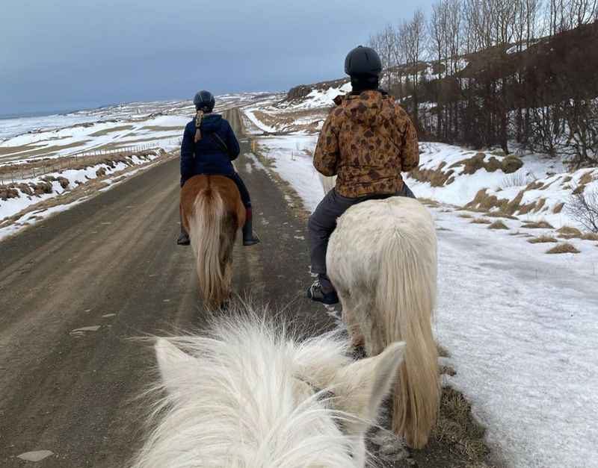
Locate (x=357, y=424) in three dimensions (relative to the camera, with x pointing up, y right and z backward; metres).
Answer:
(-0.58, 0.18, -1.23)

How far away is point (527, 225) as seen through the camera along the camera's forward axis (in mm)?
8742

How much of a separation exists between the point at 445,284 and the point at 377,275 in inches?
122

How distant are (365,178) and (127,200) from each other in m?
11.3

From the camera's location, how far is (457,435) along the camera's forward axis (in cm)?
258

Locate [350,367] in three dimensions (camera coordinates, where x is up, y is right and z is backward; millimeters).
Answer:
(-437, 167, -1328)

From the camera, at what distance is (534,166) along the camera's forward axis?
18.0m

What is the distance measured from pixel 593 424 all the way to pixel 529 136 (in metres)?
20.9

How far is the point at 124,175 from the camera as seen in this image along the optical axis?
66.1 feet

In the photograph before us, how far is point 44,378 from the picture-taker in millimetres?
3529

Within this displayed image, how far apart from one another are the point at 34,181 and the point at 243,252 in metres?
13.1

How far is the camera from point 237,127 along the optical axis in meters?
69.3

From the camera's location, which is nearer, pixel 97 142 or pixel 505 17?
pixel 505 17

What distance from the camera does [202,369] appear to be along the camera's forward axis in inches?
43.9

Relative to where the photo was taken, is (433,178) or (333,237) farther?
(433,178)

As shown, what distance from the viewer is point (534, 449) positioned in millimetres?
2402

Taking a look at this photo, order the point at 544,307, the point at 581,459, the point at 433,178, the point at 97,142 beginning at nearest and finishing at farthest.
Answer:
the point at 581,459 → the point at 544,307 → the point at 433,178 → the point at 97,142

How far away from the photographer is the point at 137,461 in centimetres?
117

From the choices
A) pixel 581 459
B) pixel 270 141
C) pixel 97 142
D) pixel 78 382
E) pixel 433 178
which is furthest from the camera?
pixel 97 142

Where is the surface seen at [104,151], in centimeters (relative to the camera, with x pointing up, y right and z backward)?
(971, -2299, -4800)

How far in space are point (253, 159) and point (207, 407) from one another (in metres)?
24.9

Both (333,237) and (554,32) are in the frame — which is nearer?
(333,237)

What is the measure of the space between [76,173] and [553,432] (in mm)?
20275
